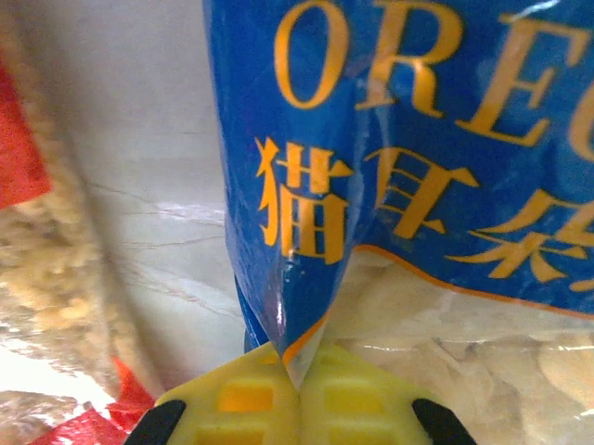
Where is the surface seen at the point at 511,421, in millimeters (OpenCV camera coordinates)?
(83, 74, 136)

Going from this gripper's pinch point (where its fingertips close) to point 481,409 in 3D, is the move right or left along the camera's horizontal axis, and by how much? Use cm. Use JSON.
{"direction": "right", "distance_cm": 6.9}

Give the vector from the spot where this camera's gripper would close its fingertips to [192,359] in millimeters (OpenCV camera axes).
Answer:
(-43, 21, 56)

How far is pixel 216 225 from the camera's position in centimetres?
11.9

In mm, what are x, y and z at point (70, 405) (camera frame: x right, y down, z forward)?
(-80, 65, 129)

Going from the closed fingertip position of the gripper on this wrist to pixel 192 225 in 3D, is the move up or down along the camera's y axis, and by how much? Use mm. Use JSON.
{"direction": "up", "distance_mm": 34}

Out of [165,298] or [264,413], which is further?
[165,298]

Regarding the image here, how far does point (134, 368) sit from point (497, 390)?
0.13 metres

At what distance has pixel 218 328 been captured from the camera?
14.0 centimetres

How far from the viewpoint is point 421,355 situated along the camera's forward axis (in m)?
0.13

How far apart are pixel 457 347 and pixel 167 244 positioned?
10.7cm

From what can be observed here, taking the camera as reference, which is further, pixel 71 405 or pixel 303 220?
pixel 71 405

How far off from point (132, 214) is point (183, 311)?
1.65 inches

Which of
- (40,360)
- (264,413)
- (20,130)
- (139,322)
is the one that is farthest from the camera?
(139,322)

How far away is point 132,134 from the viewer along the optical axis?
0.11 metres

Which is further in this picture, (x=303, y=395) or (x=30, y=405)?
(x=30, y=405)

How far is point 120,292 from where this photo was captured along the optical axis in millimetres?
130

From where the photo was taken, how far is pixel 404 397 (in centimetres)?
6.3

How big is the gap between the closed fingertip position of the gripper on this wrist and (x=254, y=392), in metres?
0.03

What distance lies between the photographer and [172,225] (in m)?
0.12

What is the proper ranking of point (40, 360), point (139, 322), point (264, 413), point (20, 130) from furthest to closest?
point (139, 322) > point (40, 360) > point (20, 130) > point (264, 413)

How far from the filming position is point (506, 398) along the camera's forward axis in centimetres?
13.3

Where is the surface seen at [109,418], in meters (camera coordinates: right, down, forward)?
(-0.064, 0.068, 0.127)

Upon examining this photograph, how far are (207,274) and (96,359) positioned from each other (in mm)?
44

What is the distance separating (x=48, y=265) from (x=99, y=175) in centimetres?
3.0

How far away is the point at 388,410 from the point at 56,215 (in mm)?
98

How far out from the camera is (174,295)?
0.438ft
